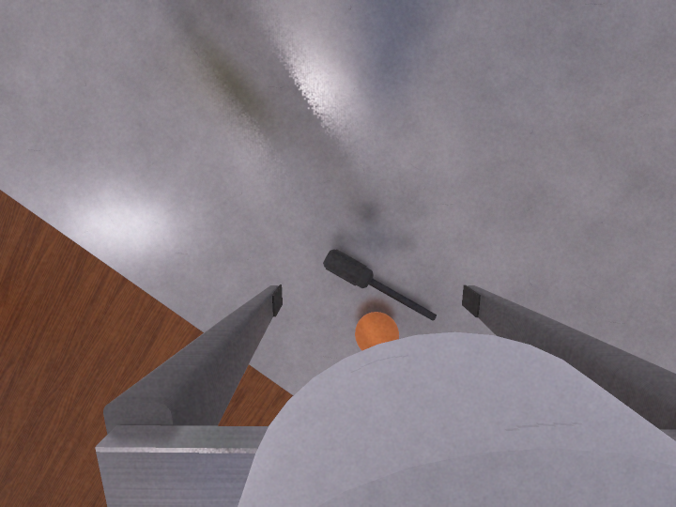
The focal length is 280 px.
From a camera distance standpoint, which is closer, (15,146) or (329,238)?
(329,238)

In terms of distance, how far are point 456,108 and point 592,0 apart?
132 millimetres

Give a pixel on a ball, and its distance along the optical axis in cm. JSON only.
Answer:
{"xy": [376, 330], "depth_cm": 25.2}

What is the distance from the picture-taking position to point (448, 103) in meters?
0.254

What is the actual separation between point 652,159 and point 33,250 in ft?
6.474

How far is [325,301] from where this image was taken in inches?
11.59

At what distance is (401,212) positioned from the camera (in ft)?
0.895

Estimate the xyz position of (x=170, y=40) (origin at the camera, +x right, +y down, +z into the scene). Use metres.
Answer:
(-0.166, -0.211, 0.274)

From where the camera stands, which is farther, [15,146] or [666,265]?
[15,146]

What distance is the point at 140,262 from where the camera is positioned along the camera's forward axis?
0.312 m

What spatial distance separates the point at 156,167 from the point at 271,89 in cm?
14.8

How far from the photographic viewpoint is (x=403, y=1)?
24.7 cm

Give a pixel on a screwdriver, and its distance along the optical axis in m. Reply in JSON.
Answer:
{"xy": [365, 278], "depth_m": 0.264}

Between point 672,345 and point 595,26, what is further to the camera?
point 672,345

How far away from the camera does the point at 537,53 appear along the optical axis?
0.241 metres

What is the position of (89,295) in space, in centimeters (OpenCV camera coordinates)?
(-114.6, 19.3, 127.5)

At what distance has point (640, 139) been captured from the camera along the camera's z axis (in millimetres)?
242

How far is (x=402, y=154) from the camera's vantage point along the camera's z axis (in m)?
0.265

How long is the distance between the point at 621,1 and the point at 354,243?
30.0cm
